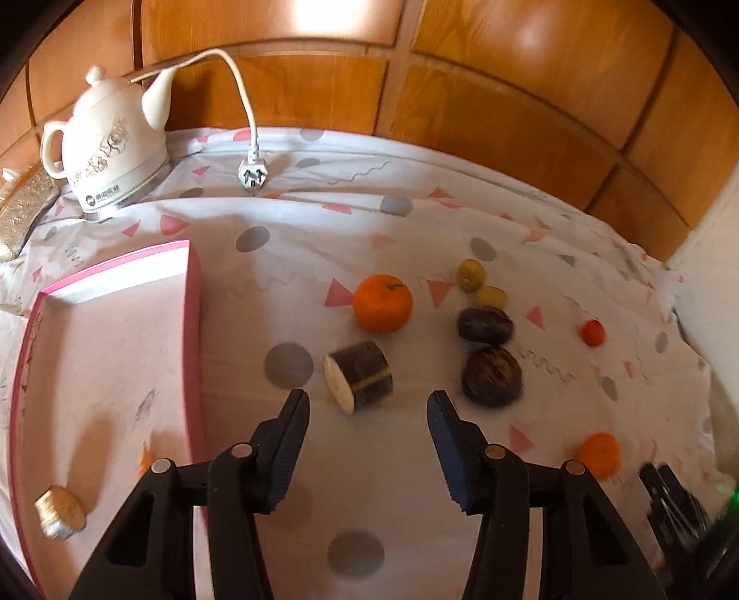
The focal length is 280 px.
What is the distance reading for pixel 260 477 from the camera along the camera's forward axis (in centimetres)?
6.3

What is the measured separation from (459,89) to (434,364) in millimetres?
337

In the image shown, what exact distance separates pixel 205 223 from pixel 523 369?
302mm

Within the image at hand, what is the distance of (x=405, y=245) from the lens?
24.8 cm

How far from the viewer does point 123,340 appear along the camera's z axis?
5.89 inches

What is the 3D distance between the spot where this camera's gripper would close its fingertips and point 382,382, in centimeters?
1.6

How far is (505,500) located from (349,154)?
367 mm

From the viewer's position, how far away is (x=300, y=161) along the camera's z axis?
0.304 meters

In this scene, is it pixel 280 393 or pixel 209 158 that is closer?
pixel 280 393

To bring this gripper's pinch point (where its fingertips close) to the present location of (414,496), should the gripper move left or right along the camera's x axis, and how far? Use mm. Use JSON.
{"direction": "right", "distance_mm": 27}

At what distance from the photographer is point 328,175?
290 millimetres

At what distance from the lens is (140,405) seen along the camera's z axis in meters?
0.131

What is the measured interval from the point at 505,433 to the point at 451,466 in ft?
0.405

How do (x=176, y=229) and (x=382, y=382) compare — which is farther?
(x=176, y=229)

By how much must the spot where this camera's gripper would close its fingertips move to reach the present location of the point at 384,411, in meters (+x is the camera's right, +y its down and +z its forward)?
(0.011, 0.020, 0.034)

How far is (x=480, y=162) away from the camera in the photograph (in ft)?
1.115

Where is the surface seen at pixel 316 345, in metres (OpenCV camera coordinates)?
(-0.032, 0.016, 0.180)

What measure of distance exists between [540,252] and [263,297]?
295 mm

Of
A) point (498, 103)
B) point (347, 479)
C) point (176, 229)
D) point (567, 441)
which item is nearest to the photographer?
point (347, 479)

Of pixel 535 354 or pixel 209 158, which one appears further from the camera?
pixel 209 158

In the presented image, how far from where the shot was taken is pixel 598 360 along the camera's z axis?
0.739ft

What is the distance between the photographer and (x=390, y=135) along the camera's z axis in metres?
0.325

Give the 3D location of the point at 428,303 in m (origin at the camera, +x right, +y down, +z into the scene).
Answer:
(0.048, -0.014, 0.218)

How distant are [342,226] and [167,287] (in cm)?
15.5

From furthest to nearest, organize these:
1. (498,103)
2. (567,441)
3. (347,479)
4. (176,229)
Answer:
(498,103) → (176,229) → (567,441) → (347,479)

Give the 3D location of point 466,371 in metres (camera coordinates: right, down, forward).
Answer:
(0.067, 0.033, 0.179)

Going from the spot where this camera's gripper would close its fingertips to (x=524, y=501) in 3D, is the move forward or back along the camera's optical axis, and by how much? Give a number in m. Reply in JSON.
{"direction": "back", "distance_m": 0.081}
